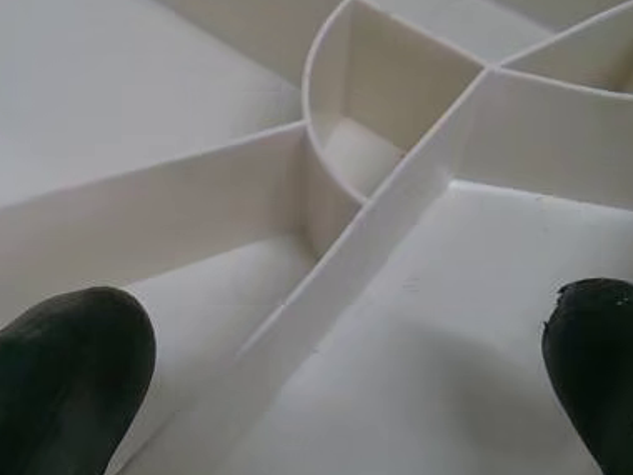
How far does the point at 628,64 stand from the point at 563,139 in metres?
0.03

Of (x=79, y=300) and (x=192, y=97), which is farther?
(x=192, y=97)

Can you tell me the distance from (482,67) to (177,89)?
0.256ft

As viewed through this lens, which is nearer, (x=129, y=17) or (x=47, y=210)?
(x=47, y=210)

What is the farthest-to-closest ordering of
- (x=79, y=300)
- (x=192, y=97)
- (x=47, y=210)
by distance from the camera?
(x=192, y=97) → (x=47, y=210) → (x=79, y=300)

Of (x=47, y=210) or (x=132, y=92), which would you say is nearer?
(x=47, y=210)

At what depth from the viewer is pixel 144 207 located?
0.13 metres

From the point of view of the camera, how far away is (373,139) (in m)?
0.17

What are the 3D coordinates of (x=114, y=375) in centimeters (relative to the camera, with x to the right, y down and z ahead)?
(-2.4, 1.7, 8.0)

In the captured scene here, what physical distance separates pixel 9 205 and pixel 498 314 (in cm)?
9.4

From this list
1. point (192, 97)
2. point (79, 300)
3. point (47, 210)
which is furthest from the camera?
point (192, 97)

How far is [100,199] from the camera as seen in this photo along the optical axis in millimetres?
128

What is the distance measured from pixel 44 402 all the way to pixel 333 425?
6.8 centimetres

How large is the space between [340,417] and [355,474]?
0.01 meters

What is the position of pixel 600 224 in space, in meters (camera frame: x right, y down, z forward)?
(0.058, -0.003, 0.142)

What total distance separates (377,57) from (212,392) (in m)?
0.09

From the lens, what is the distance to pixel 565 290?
0.325ft

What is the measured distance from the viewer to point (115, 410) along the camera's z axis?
0.08m

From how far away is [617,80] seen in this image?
158mm

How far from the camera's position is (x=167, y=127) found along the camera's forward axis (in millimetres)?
170

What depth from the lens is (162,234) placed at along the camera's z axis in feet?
0.46

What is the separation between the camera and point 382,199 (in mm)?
128

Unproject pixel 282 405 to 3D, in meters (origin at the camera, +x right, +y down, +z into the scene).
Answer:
(-0.006, 0.031, 0.125)
